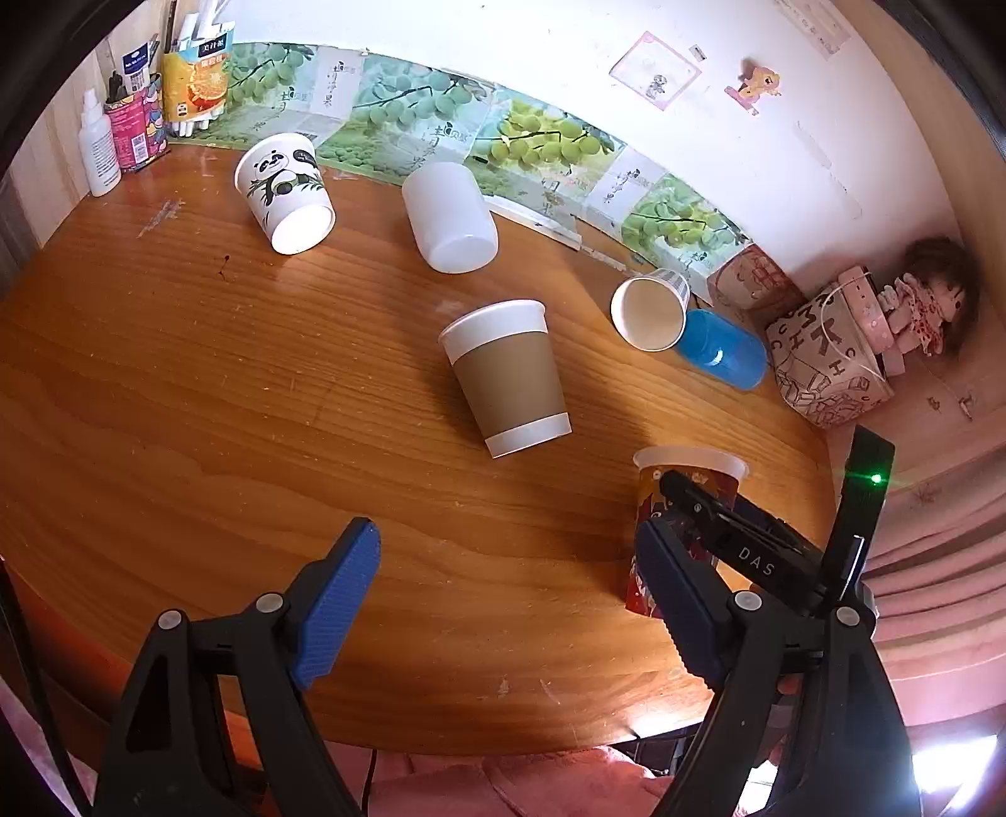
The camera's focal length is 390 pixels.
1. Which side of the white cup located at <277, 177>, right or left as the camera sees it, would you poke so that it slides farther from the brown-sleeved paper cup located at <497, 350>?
Right
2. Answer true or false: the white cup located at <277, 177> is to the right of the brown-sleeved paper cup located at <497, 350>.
False
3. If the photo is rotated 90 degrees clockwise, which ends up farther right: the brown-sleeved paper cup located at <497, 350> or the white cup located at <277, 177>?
The white cup
